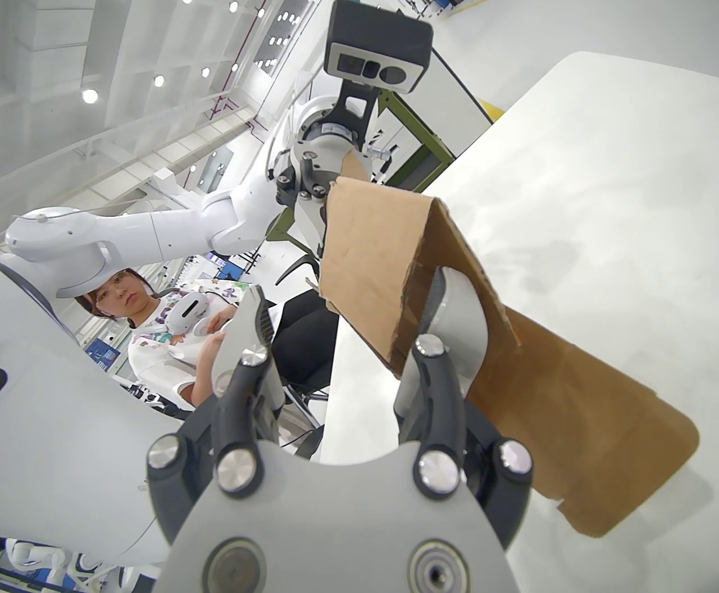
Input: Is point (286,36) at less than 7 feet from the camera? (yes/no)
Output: no
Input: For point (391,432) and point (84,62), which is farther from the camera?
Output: point (84,62)
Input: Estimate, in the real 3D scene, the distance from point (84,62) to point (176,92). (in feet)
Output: approx. 5.6 feet
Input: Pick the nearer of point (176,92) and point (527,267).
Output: point (527,267)
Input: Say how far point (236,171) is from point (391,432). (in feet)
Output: approx. 20.8 feet
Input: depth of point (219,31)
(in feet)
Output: approx. 15.5 feet
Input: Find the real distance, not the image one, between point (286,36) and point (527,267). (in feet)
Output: approx. 22.7 feet
